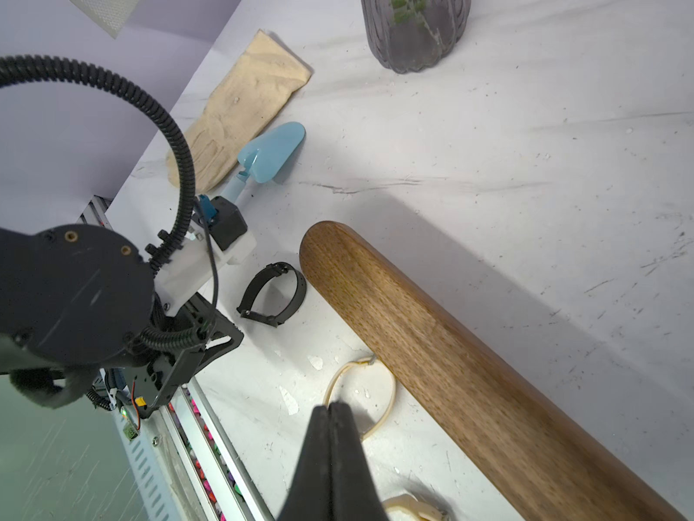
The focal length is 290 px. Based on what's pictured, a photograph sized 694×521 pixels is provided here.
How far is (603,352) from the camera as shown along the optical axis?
21.7 cm

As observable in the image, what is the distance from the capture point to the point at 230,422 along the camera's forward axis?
12.30 inches

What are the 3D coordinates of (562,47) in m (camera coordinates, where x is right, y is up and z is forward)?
(0.191, 0.177, 0.270)

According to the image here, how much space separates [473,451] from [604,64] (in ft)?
0.991

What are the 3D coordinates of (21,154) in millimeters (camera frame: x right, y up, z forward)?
(-514, 156, 423)

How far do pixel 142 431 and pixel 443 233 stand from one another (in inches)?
16.43

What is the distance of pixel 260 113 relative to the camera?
1.288ft

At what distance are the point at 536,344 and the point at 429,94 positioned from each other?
0.790ft

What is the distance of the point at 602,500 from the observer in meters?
0.139

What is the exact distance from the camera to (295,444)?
0.923 ft

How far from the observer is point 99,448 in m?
0.377

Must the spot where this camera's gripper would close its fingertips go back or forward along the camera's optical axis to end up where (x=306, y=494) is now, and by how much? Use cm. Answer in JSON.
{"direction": "back", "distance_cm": 3.5}

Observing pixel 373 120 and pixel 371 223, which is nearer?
pixel 371 223

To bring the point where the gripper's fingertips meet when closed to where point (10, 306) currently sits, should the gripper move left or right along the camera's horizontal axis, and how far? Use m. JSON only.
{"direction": "left", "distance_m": 0.109}

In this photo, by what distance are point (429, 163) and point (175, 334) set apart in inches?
10.25

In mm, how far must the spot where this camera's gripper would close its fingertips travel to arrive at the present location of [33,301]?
113

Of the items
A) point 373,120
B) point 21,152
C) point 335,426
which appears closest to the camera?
point 335,426

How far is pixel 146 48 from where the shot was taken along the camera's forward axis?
459 millimetres

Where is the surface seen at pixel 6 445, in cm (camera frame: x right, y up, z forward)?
(-56.7, -28.7, 45.4)

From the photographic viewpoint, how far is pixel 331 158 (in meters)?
0.338

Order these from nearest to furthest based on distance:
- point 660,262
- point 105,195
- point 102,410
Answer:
point 660,262
point 102,410
point 105,195

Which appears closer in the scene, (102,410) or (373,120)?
(373,120)

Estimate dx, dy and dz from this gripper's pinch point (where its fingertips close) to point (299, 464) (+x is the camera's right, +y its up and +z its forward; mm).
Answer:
(-6, 3, -25)

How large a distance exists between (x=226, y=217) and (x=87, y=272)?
0.121 meters

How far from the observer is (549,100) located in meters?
0.264

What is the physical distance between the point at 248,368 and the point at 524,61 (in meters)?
0.396

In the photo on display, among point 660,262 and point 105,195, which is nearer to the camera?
point 660,262
